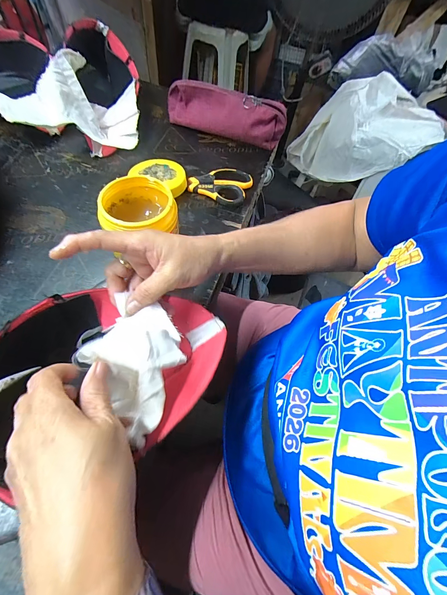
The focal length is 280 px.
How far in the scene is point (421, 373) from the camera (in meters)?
0.161

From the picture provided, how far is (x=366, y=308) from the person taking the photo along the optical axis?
0.687 ft

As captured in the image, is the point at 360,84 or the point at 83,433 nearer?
the point at 83,433

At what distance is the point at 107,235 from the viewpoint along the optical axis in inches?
10.22

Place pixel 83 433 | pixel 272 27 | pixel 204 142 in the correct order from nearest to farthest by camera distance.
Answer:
pixel 83 433 < pixel 204 142 < pixel 272 27

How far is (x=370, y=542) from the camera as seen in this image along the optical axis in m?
0.144

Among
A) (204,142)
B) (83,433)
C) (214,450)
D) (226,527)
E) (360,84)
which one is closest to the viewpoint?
(83,433)

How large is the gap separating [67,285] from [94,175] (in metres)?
0.219

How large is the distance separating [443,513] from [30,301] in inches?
16.57

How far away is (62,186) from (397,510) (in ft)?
1.810

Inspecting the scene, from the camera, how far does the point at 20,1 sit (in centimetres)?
144.1

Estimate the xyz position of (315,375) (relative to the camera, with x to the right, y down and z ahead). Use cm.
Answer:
(7.5, 6.4, 23.0)

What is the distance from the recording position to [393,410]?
0.167 meters

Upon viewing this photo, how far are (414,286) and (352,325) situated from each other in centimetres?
4.8

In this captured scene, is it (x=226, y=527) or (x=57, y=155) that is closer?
(x=226, y=527)

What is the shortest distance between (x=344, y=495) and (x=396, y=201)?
24.6cm

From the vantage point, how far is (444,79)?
1.364 meters

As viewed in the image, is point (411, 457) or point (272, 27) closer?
point (411, 457)

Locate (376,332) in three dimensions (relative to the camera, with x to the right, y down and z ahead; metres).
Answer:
(0.106, 0.024, 0.196)

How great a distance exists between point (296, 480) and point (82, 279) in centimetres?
33.4

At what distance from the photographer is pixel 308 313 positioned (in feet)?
1.047

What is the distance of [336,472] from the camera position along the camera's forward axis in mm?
176

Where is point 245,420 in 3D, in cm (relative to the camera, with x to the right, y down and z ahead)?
(2.5, 14.0, 32.2)
